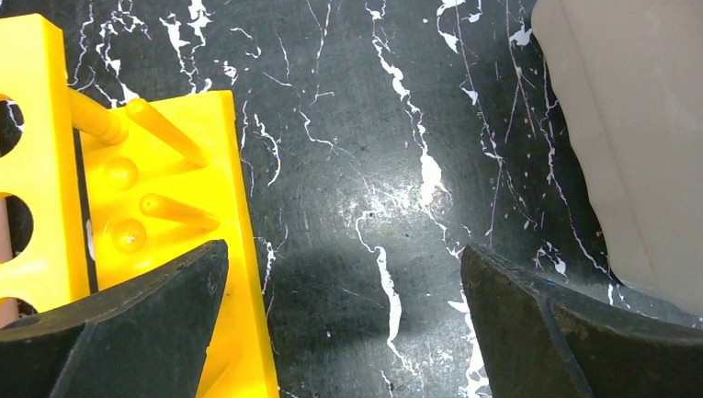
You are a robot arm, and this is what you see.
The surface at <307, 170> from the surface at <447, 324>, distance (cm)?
Approximately 11.0 centimetres
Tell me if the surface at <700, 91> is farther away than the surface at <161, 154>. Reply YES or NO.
NO
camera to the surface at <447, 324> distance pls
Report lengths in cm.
Approximately 20.6 centimetres
